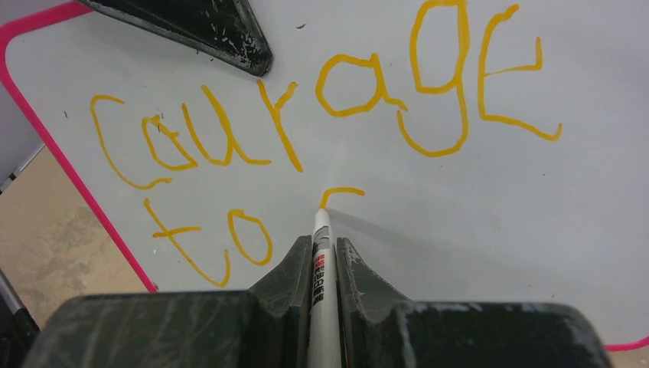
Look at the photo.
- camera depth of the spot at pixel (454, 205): 0.183 m.
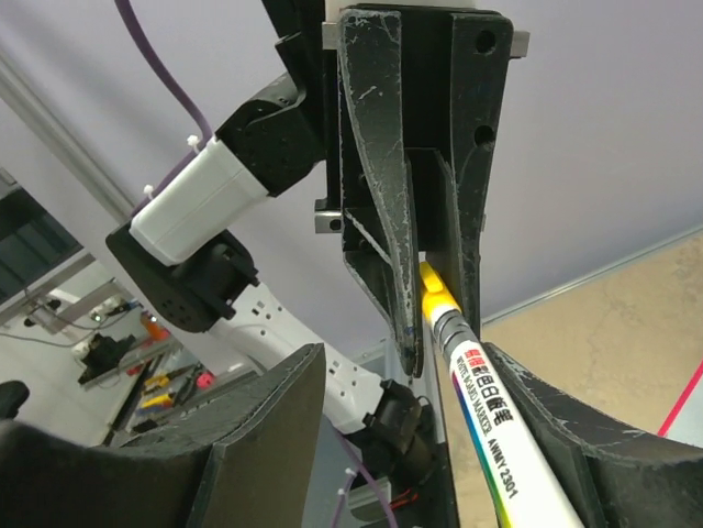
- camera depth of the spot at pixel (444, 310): 0.144 m.
